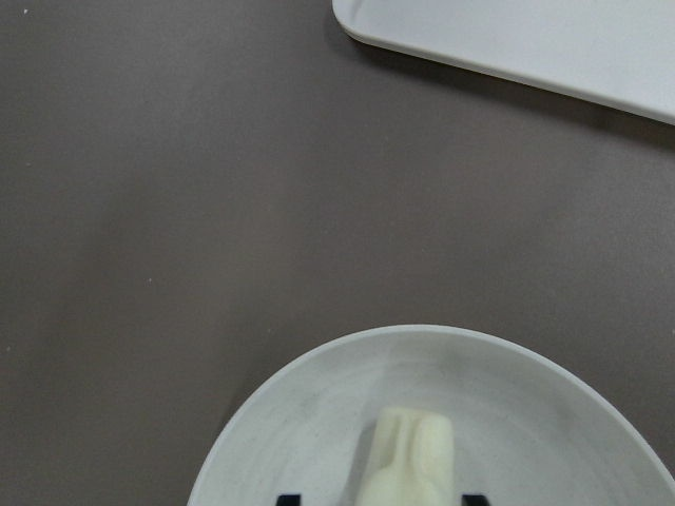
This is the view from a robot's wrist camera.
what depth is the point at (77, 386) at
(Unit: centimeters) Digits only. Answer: 26.5
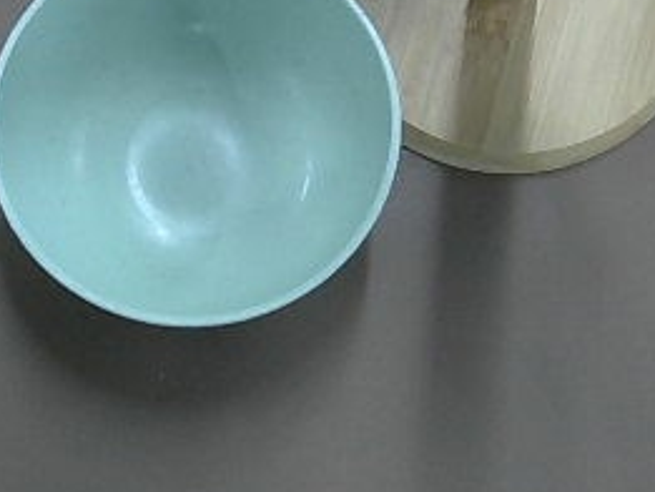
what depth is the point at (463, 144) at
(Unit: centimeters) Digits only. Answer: 42.7
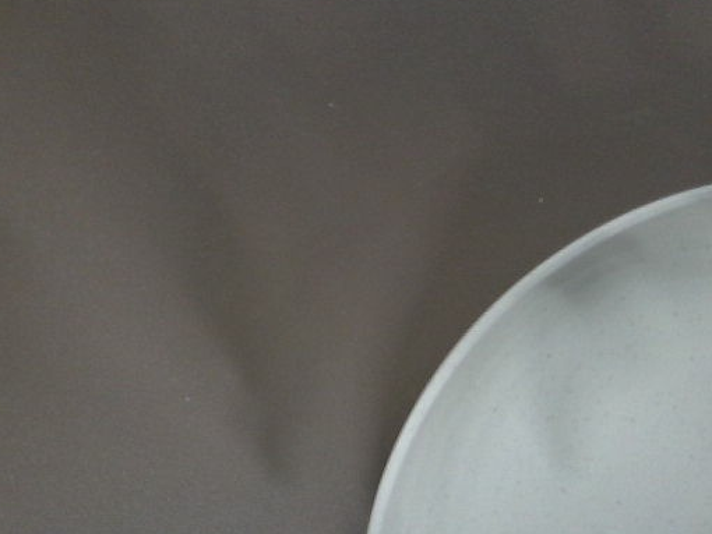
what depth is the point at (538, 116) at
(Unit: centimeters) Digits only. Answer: 17.3
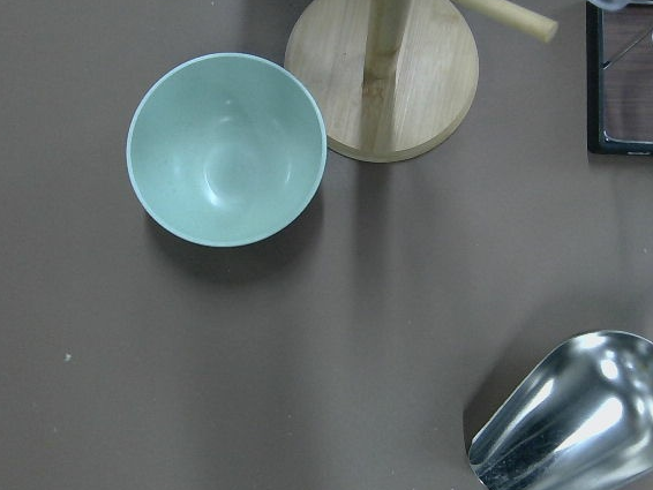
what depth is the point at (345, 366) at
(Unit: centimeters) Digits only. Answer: 39.5
